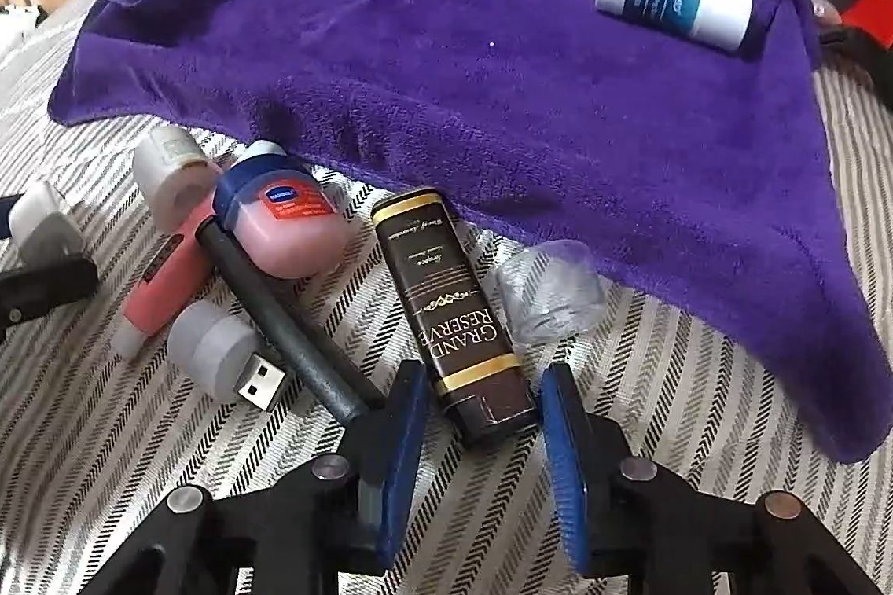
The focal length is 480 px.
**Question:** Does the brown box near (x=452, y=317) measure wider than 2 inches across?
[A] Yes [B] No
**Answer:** B

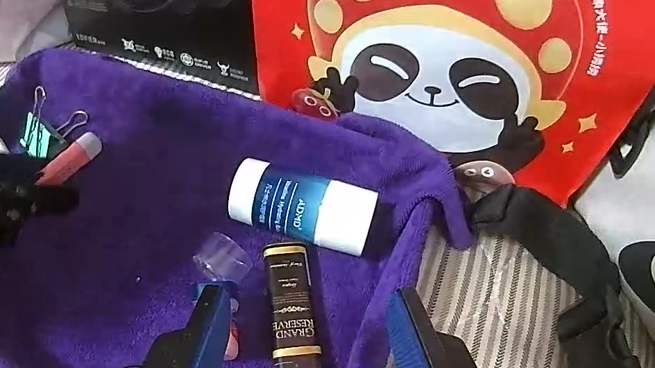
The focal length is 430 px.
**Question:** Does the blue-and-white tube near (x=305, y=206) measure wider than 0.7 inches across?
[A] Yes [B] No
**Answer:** A

